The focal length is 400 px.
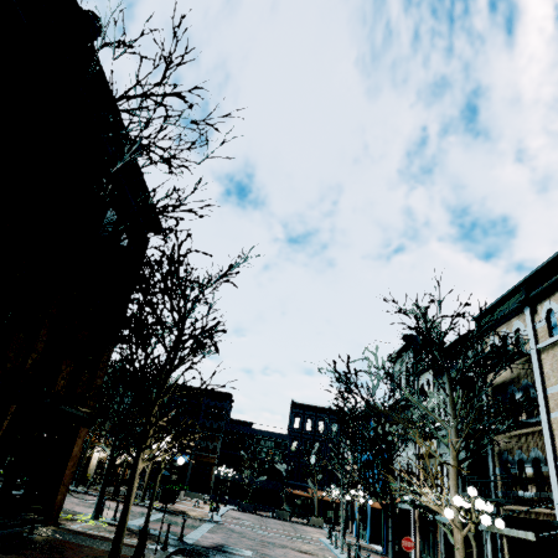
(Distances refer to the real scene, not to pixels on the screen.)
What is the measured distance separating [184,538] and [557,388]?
16.7m

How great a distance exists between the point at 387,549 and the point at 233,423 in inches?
1243

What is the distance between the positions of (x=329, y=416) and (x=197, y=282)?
46124 mm

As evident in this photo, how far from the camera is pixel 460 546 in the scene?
11.9 m

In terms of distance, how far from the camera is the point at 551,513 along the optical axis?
1432cm

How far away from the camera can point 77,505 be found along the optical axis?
2140cm

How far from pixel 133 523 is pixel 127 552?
306 inches

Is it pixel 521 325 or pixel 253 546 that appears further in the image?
pixel 253 546

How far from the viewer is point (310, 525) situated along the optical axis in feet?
134

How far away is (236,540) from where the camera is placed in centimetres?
2144

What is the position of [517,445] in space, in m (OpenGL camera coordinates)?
(9.16, -6.51, -16.62)

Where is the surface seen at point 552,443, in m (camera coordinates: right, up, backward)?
(9.14, -5.58, -14.58)

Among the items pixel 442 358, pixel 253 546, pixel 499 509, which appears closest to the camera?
pixel 442 358

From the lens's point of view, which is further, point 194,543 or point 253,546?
point 253,546

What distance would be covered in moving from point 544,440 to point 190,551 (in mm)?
13903

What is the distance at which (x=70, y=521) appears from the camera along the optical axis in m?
15.7

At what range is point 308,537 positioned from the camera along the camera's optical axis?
30.3 m

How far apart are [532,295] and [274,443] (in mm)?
13351

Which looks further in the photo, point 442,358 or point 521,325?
point 521,325

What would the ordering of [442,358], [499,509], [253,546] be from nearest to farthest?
1. [442,358]
2. [499,509]
3. [253,546]

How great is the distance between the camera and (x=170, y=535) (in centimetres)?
1817

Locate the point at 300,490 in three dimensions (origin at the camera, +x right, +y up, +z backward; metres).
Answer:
(2.25, -25.75, -48.99)

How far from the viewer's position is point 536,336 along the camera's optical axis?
1635cm
